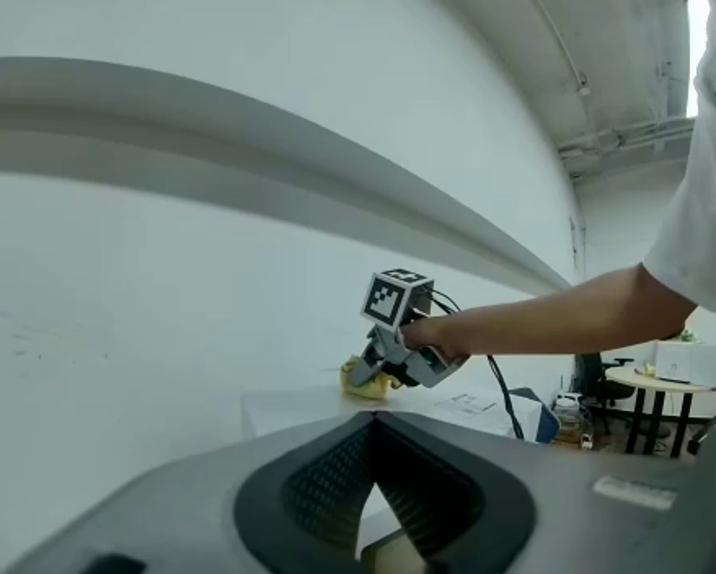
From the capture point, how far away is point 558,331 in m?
0.23

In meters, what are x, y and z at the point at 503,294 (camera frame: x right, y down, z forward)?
(0.739, 0.034, 1.144)

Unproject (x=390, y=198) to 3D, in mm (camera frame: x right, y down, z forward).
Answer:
(99, -274, 731)

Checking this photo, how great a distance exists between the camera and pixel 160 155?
40.6 centimetres

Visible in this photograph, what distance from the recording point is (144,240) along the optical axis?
1.281ft

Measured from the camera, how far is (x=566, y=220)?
1850 mm

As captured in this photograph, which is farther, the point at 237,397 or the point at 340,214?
the point at 340,214

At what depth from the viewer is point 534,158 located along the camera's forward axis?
142.1 cm

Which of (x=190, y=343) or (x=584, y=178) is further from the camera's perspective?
(x=584, y=178)

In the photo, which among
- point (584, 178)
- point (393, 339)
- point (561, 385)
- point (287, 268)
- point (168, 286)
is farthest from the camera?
point (584, 178)

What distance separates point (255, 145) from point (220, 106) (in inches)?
5.09

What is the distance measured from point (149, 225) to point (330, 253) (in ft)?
1.33

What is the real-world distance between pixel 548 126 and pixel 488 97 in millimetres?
1797

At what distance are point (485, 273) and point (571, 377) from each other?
1816mm

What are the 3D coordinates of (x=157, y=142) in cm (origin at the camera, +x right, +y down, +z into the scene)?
(-42.5, -30.9, 40.0)

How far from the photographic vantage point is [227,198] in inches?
19.10

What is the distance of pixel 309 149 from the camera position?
20.64 inches

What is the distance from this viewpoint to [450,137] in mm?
742

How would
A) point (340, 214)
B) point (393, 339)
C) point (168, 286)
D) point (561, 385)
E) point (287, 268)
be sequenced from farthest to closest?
point (561, 385) > point (340, 214) > point (287, 268) > point (168, 286) > point (393, 339)

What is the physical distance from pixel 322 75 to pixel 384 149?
0.22 meters

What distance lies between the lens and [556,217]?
1.59 meters

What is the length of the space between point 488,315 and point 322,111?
49.6 centimetres

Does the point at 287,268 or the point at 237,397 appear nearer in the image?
the point at 237,397
